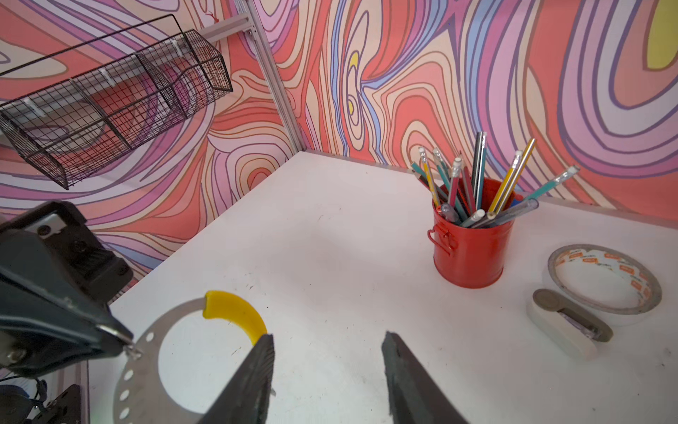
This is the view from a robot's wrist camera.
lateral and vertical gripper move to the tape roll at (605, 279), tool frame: right by 35 centimeters, down by 12 centimeters
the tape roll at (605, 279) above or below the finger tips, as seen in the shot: above
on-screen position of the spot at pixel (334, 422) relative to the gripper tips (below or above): below
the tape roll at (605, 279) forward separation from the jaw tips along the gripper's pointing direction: 16 centimeters
